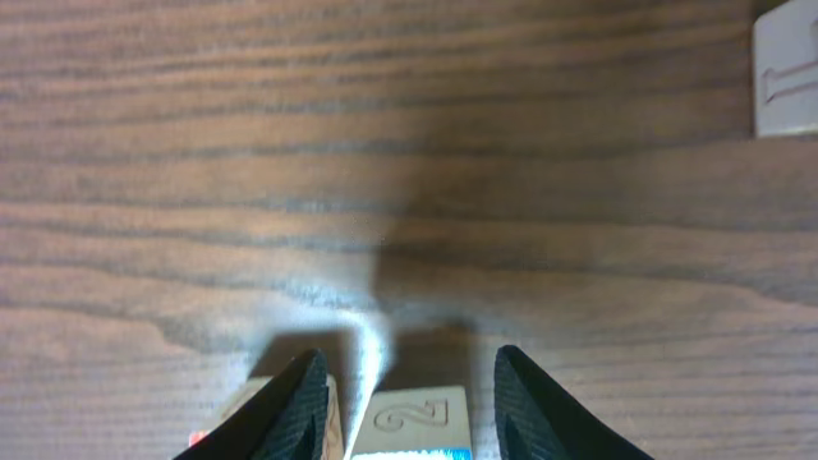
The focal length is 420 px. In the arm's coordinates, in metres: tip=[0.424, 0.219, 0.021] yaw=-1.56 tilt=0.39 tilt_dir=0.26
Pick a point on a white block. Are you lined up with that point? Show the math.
White block: at (416, 419)
Spot straight below the gripper: (415, 337)
Error right in the picture ≈ 0.002 m
Error up in the picture ≈ -0.017 m
Picture right, in the arm's axes = (cos(yaw), sin(yaw)) = (cos(-1.56), sin(-1.56)) = (0.011, -1.000)
Picture up, in the arm's axes = (-sin(yaw), cos(yaw)) = (1.000, 0.011)
Move = error right * picture right + error up * picture up = 0.002 * (0.011, -1.000) + (-0.017) * (1.000, 0.011) = (-0.017, -0.002) m
New position = tip + move = (0.424, 0.219) + (-0.017, -0.002) = (0.407, 0.217) m
Length of the move = sqrt((-0.017)^2 + (-0.002)^2) = 0.017 m
Lined up (within 0.02 m)? 0.017 < 0.02, so yes
